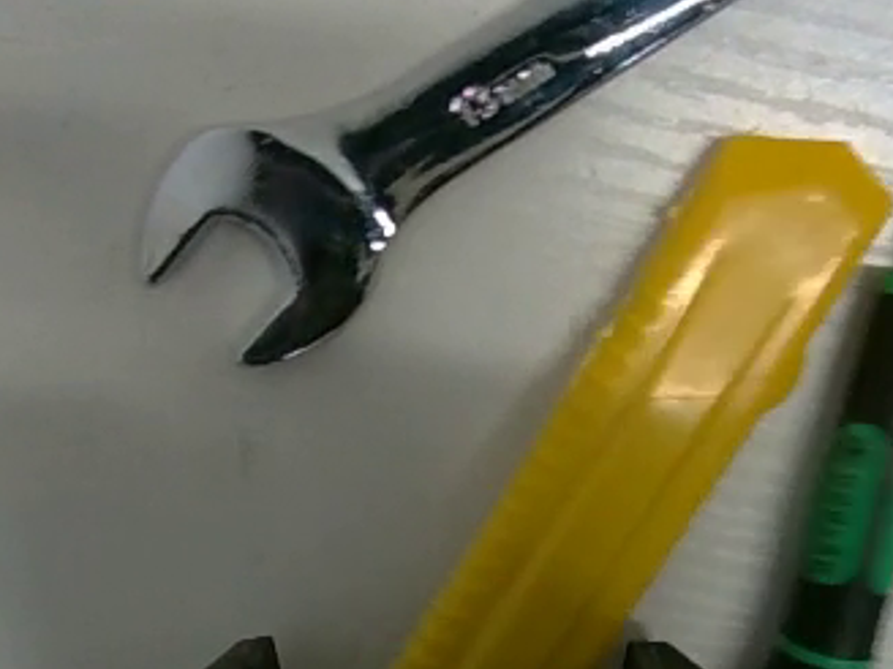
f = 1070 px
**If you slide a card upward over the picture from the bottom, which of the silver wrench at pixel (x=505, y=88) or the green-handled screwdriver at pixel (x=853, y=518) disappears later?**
the silver wrench

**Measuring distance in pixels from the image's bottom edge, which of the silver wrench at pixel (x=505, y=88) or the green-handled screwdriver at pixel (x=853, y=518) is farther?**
the silver wrench

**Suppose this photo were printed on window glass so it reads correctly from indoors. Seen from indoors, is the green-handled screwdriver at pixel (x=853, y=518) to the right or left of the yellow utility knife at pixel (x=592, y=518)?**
right

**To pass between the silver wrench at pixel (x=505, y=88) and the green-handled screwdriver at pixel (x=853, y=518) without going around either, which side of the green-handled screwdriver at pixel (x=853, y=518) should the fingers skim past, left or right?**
left

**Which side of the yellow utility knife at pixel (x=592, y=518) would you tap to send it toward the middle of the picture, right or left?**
right

